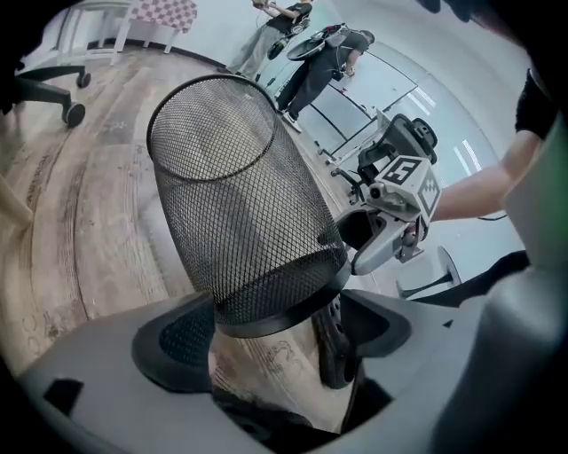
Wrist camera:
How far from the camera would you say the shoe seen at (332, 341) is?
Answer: 0.241 m, roughly.
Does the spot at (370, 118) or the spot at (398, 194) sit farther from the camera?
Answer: The farther one is the spot at (370, 118).
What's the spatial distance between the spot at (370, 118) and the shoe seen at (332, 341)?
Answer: They're about 2.166 m apart.
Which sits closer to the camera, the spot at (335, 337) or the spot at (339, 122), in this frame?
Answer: The spot at (335, 337), by the look of it.
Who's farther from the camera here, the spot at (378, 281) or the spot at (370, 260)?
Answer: It's the spot at (378, 281).
